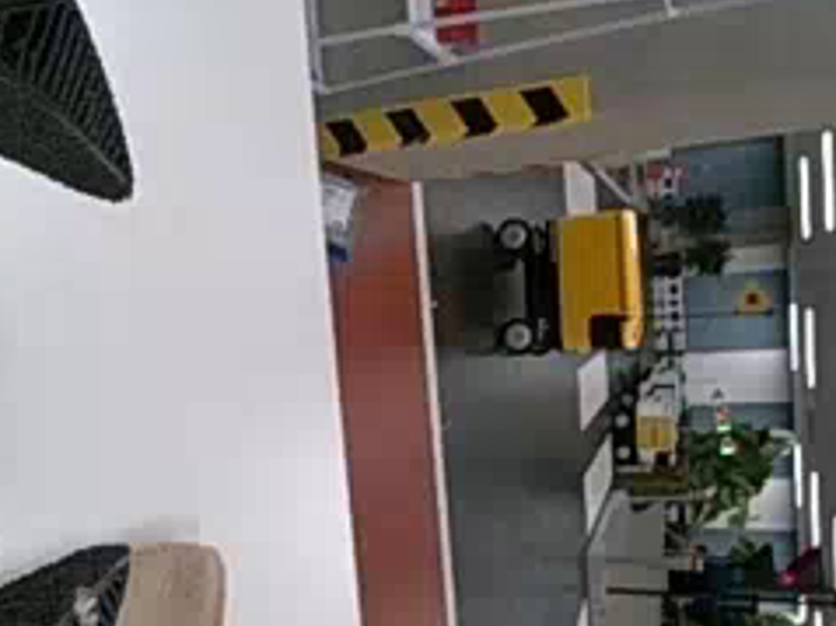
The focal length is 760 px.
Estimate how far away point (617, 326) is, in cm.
391.6
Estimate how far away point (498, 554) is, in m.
4.041
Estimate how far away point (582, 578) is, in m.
6.468
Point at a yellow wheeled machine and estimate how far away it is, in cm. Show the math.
Position in the image: (575, 253)
Edges: (567, 220), (571, 353)
Apparent span = √((571 − 567)² + (353 − 220)²) = 133 px
True span ≈ 70.0 cm
Depth = focal length × true span / apparent span = 760 × 70.0 / 133 = 400.0 cm
